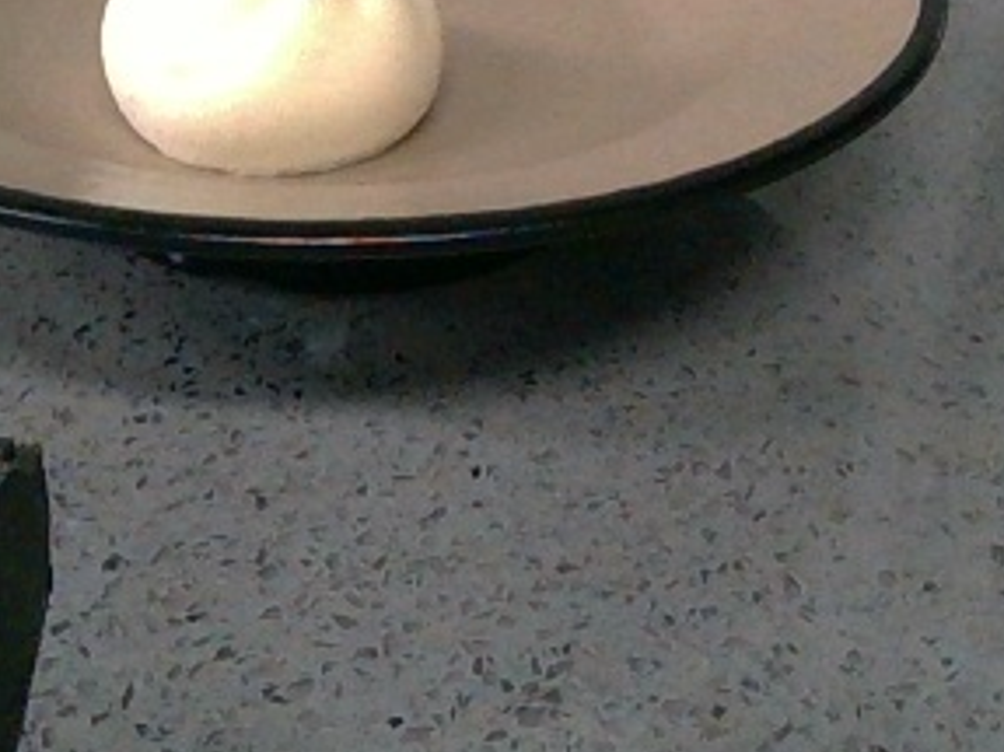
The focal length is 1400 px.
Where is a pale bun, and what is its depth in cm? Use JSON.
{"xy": [267, 33], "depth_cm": 21.8}
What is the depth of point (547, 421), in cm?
21.6
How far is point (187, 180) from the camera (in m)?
0.20
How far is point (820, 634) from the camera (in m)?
0.18
